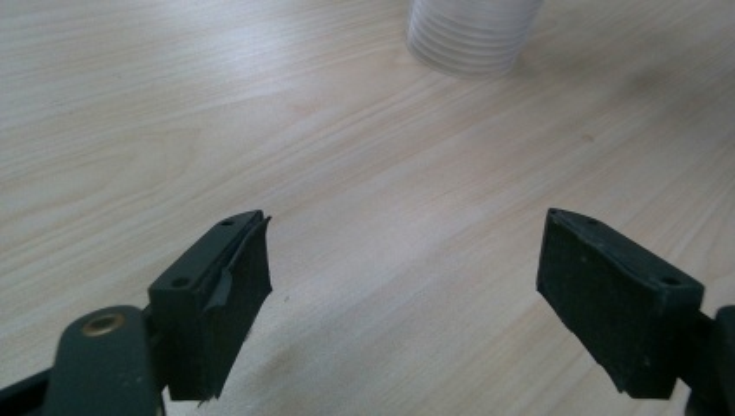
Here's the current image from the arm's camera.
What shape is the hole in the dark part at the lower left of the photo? Round
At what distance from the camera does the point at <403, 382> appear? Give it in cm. 12.4 cm
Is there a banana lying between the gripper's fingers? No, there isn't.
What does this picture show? Two dark gripper fingers are held open over a pale wood-grain surface, with the lower part of a clear, ridged container visible at the top.
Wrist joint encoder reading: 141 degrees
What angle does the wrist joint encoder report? The wrist joint encoder reports 141 degrees.
